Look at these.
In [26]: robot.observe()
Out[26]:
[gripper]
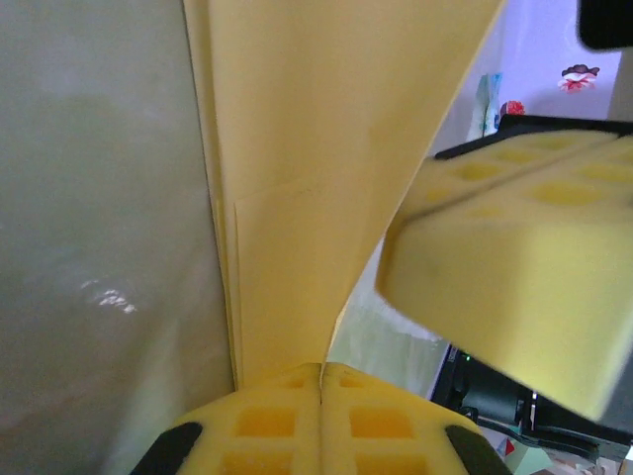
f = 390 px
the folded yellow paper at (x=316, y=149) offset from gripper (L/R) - left 0.1 centimetres
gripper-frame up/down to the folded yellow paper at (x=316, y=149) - up 5.1 centimetres
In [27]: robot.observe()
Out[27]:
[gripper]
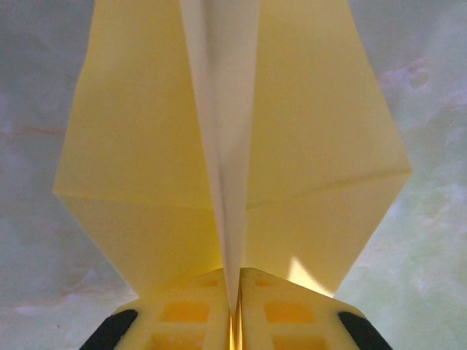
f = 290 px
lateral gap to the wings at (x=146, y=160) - left 3.0 centimetres
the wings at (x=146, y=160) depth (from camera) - 9.4 centimetres
